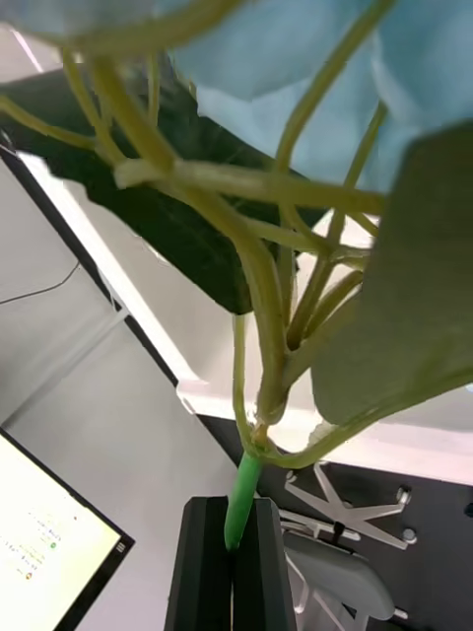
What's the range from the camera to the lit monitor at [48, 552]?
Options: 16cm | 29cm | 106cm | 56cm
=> 106cm
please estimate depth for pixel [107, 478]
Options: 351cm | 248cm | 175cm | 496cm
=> 175cm
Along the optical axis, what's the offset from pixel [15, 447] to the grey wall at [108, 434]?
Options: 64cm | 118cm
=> 64cm
